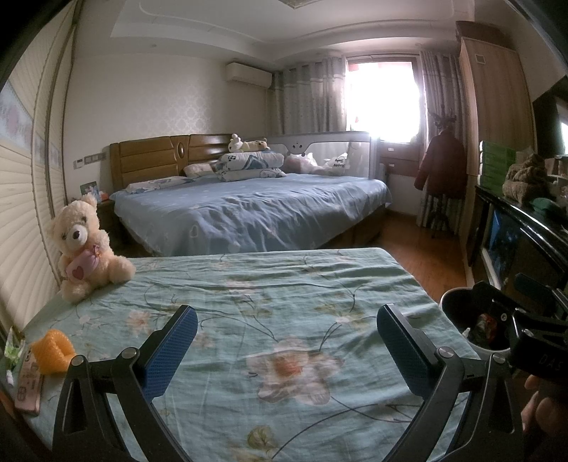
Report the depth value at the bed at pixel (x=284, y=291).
0.387 meters
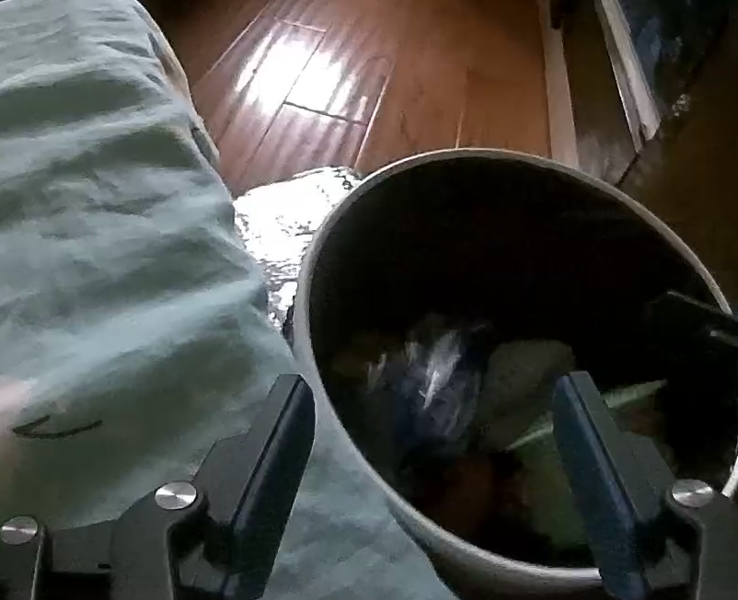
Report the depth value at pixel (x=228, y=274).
0.193 meters
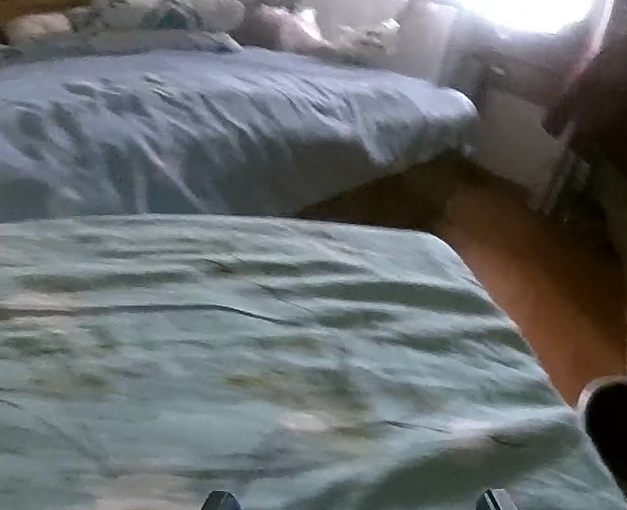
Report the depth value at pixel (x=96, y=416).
0.236 meters
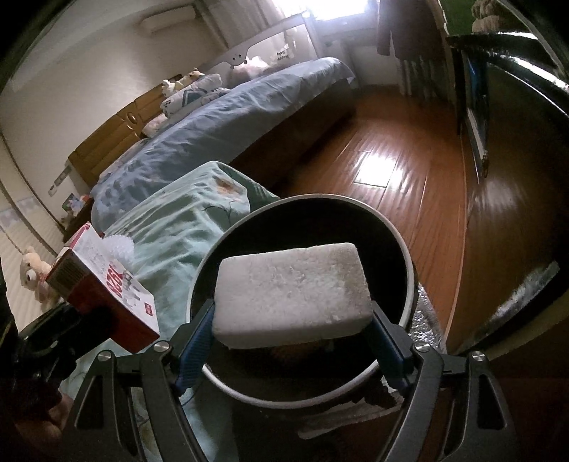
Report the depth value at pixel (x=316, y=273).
0.104 meters
